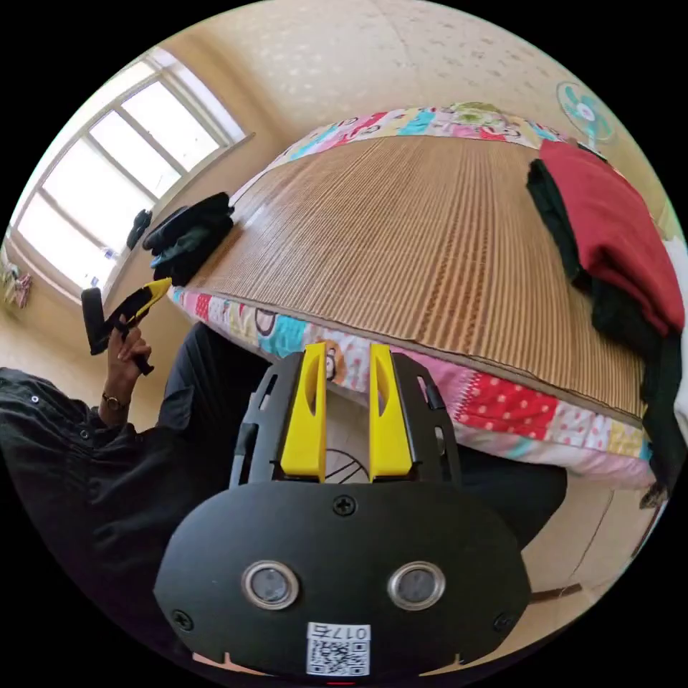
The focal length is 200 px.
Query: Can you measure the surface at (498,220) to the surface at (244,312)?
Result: approx. 0.434 m
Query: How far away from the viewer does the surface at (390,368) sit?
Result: approx. 0.099 m
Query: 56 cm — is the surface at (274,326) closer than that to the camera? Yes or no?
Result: yes
